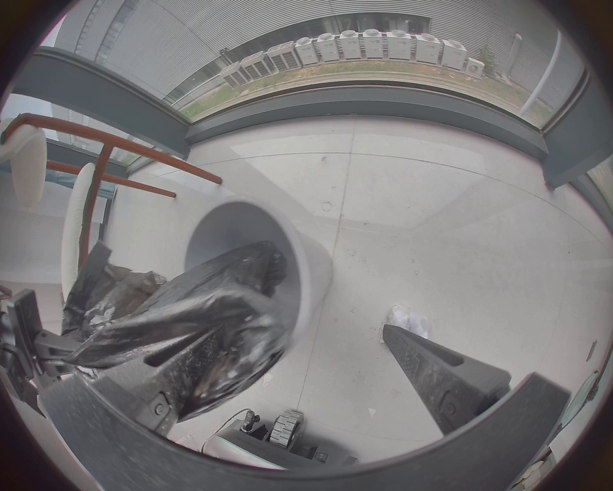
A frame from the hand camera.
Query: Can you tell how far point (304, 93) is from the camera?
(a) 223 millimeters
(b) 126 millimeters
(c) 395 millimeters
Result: c
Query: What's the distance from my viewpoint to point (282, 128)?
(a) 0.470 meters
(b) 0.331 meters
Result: a
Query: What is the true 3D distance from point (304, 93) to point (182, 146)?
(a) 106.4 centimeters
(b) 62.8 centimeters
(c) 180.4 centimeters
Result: b
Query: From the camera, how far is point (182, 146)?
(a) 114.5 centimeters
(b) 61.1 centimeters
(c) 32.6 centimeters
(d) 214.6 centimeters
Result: b
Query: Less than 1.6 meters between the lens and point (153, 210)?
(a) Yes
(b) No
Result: a
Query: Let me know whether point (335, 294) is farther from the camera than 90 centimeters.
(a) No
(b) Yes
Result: a
